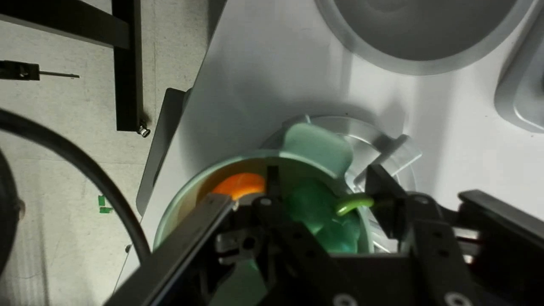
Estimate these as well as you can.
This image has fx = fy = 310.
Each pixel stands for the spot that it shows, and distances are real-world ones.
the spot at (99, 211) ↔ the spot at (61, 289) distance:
37.3 centimetres.
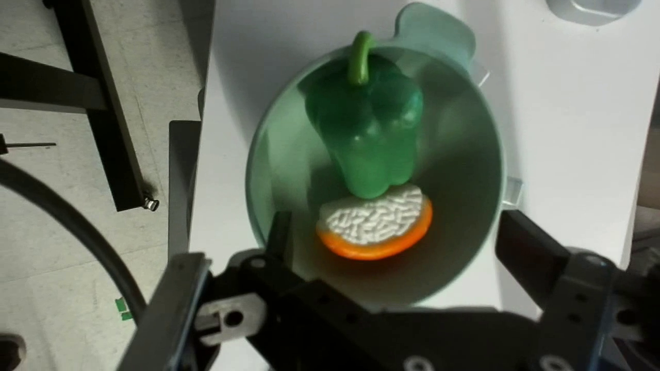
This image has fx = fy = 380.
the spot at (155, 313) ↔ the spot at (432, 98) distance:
14.0 centimetres.
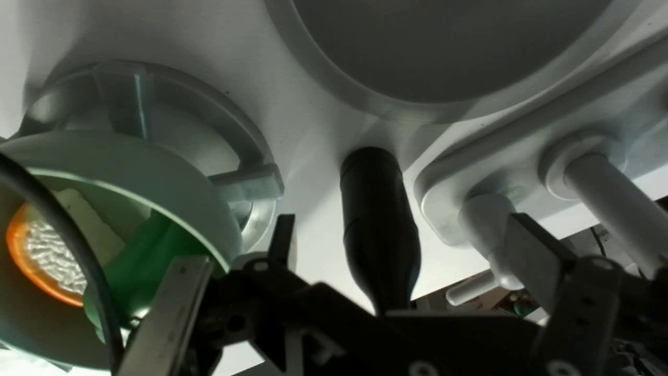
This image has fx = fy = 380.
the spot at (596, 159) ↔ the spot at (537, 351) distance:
12.9 centimetres.
